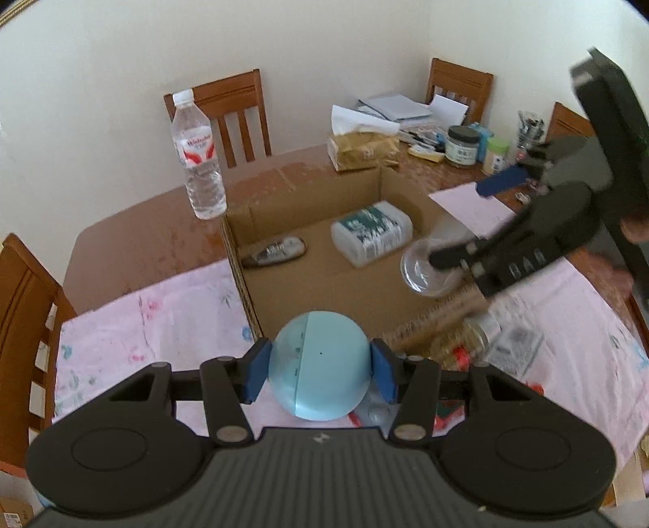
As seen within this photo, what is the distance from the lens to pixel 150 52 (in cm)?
76.1

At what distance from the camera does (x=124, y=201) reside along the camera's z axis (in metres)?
1.099

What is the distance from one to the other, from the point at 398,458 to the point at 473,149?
2.122 feet

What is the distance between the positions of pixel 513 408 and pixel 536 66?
1.362m

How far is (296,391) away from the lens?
132 mm

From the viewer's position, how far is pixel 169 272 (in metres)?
0.409

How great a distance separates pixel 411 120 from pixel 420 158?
26.00 inches

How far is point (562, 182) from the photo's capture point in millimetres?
134

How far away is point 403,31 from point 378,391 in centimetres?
159.4

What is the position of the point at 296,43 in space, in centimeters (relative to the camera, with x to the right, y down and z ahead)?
(-10.3, -95.7, 99.0)

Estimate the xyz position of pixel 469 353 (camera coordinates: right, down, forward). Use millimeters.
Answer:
(136, 73, 246)

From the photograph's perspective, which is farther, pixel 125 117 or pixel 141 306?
pixel 125 117

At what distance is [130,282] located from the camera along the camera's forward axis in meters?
0.400

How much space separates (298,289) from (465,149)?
18.26 inches

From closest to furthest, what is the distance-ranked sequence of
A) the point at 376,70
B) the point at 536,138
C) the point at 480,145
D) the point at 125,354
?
1. the point at 125,354
2. the point at 536,138
3. the point at 480,145
4. the point at 376,70

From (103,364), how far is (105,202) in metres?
1.097

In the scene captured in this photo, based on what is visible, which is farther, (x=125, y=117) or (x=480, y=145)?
(x=125, y=117)

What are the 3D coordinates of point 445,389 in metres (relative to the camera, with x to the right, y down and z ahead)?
(0.044, 0.041, 0.095)

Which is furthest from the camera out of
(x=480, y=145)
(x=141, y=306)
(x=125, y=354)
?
(x=480, y=145)

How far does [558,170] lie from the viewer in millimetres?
144

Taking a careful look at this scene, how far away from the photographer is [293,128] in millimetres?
1258

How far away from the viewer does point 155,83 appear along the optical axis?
85.7cm

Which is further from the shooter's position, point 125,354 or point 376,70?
point 376,70
